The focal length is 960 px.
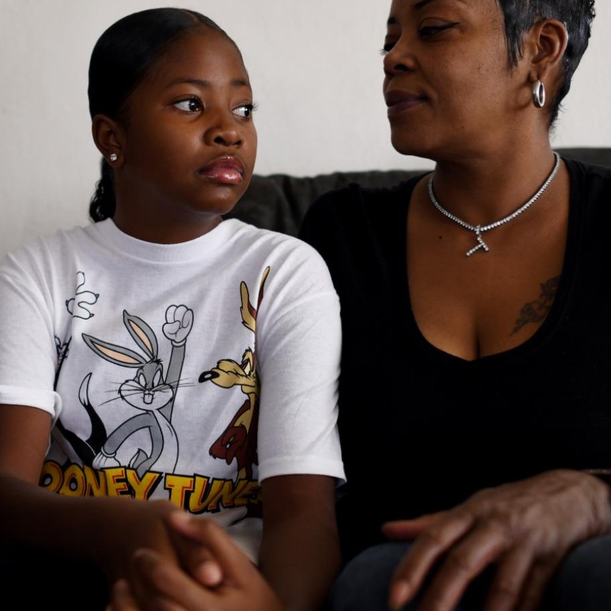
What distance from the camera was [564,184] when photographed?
1239 mm

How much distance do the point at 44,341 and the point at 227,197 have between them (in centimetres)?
27

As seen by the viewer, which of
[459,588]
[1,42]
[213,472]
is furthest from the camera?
[1,42]

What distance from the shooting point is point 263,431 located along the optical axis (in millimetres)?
1063

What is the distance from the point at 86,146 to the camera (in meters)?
1.80

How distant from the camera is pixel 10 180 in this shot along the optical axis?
5.94 feet

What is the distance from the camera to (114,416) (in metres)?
1.11

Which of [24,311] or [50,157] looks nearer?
[24,311]

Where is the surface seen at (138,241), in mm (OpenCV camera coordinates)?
(-204, -78, 1181)

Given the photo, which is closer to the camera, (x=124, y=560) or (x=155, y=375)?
(x=124, y=560)

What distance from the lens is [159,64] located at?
115 cm

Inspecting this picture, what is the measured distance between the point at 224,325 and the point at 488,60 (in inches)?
17.9

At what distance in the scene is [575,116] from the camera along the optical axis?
1784 mm

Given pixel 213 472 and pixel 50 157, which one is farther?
pixel 50 157

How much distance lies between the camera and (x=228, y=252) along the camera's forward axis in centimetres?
120

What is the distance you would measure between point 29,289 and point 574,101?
1.11 meters

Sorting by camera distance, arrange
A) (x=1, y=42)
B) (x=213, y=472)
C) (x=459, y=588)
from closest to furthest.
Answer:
1. (x=459, y=588)
2. (x=213, y=472)
3. (x=1, y=42)

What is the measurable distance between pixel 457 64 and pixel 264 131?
0.70m

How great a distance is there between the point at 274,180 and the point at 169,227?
433 mm

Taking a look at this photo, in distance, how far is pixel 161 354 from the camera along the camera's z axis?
3.70 feet

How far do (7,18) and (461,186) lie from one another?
0.99m

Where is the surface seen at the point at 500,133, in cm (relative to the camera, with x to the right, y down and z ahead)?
(24, -22, 119)

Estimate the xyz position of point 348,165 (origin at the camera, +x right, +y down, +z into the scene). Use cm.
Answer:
(8, -26, 180)
